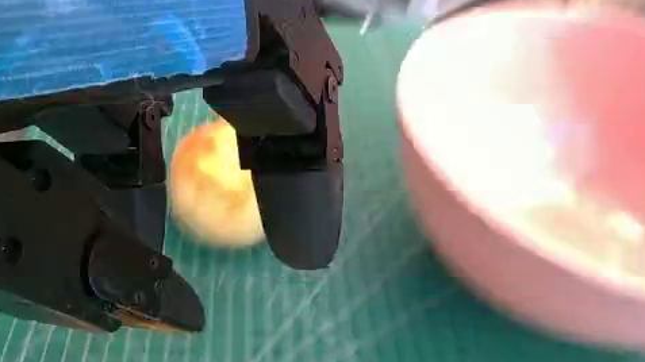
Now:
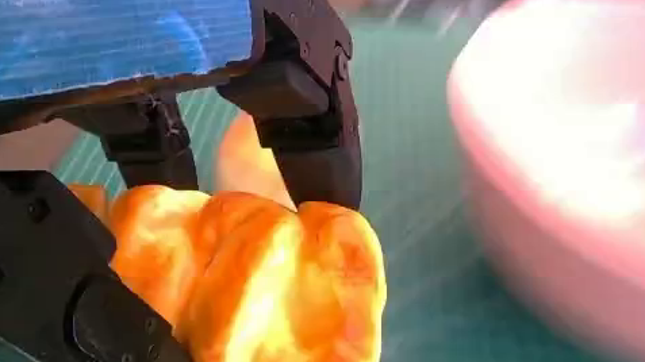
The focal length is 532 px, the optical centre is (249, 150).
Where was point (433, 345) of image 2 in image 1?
[396, 330]
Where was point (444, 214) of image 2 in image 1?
[388, 206]
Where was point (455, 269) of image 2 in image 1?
[405, 258]
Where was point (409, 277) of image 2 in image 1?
[366, 269]
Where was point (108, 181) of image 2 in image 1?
hidden
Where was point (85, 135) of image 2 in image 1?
hidden
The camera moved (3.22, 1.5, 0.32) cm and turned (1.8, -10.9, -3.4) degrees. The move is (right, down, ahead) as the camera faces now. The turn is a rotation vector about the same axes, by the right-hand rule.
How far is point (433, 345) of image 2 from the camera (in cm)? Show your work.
Match in image 1: (396, 330)
Lens distortion: small
Without the rotation = (396, 330) rotated by (-1.8, 10.9, 3.4) degrees = (502, 375)
Shift in x = 502 - 433 = 69 px
Pixels from centre = 502 - 249 = 253 px
Depth = (focal length × move right - pixels from centre × move ahead) / shift = (532 × 3.22 - 253 × 0.32) / 69 = (1713.04 - 80.96) / 69 = 1632.08 / 69 = 23.7 cm
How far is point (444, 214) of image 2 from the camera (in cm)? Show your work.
Match in image 1: (388, 206)
Lens distortion: small
Without the rotation = (388, 206) rotated by (-1.8, 10.9, 3.4) degrees = (500, 240)
Shift in x = 500 - 444 = 56 px
Pixels from centre = 500 - 249 = 251 px
Depth = (focal length × move right - pixels from centre × move ahead) / shift = (532 × 3.22 - 251 × 0.32) / 56 = (1713.04 - 80.32) / 56 = 1632.72 / 56 = 29.2 cm
